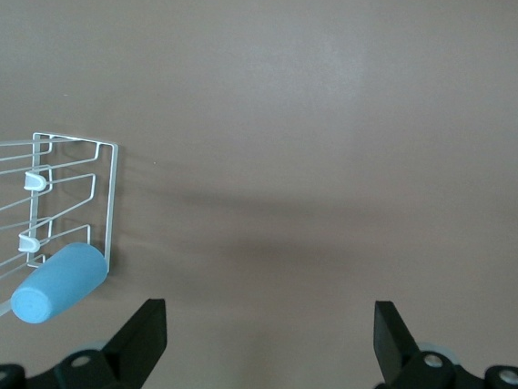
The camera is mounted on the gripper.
the light-blue cup @ 71,274 ahead of fingertips along the gripper's pointing direction (inches) = 11.3
lateral correction for the light-blue cup @ 71,274 (inches; count right as positive) = -11.1
